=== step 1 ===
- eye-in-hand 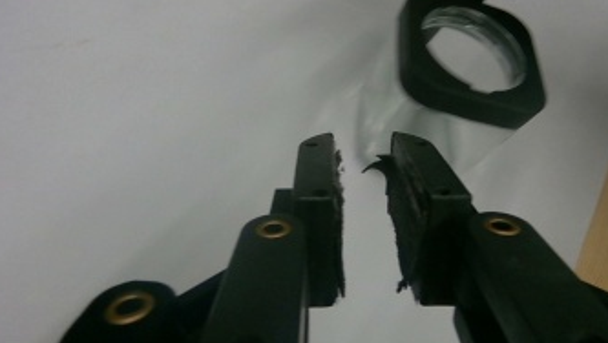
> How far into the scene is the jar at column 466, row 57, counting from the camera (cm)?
The jar at column 466, row 57 has a depth from the camera of 31.9 cm.
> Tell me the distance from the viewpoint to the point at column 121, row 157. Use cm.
The point at column 121, row 157 is at a depth of 21.0 cm.
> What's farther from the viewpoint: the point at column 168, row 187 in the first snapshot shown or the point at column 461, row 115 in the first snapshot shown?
Measured from the camera, the farther of the point at column 168, row 187 in the first snapshot shown and the point at column 461, row 115 in the first snapshot shown is the point at column 168, row 187 in the first snapshot shown.
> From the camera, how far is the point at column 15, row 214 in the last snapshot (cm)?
The point at column 15, row 214 in the last snapshot sits 18.5 cm from the camera.
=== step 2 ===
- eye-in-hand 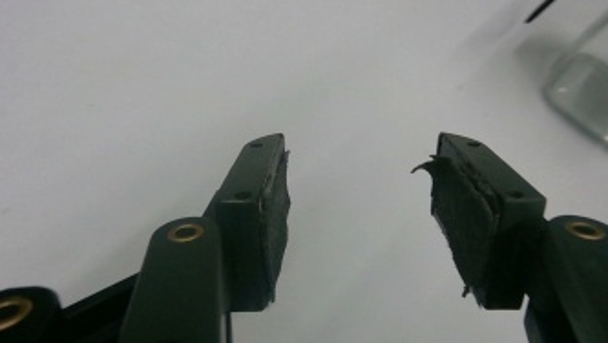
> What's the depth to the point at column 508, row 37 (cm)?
The point at column 508, row 37 lies at roughly 26.4 cm from the camera.
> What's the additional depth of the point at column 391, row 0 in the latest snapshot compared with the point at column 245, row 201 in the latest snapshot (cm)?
The depth of the point at column 391, row 0 in the latest snapshot exceeds that of the point at column 245, row 201 in the latest snapshot by 18.3 cm.
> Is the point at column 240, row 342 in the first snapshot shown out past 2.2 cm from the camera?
Yes.
